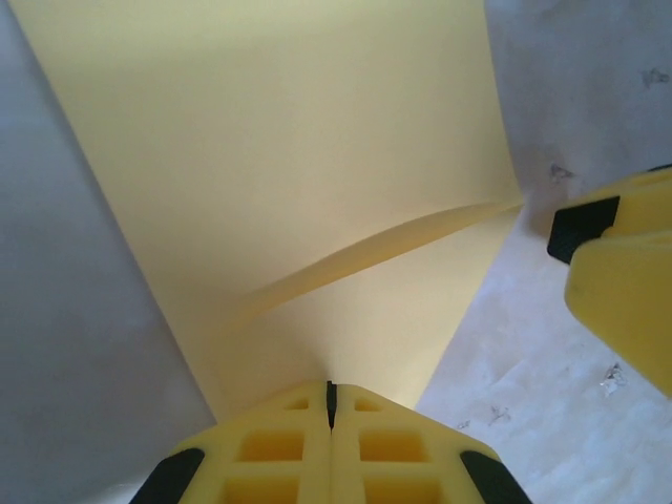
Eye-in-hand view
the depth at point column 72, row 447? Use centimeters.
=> 8.3 cm
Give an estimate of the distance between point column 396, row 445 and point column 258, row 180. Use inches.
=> 2.3 in
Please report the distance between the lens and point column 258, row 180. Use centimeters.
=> 8.9 cm
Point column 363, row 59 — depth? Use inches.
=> 3.7 in
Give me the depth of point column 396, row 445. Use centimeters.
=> 7.3 cm
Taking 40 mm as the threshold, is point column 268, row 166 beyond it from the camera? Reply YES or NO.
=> YES
